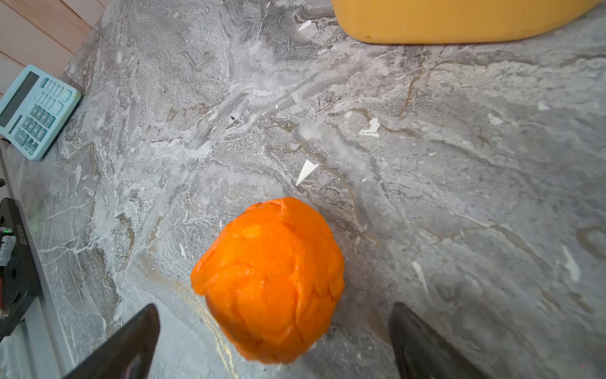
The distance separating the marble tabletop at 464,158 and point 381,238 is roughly 58 millimeters.
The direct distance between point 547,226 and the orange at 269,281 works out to 123 millimeters.
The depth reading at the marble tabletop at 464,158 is 135 millimeters.
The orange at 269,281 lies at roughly 83 millimeters from the camera.
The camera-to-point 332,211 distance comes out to 148 millimeters.
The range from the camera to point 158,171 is 216 millimeters.
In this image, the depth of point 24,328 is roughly 209 millimeters.
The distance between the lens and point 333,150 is 162 millimeters.
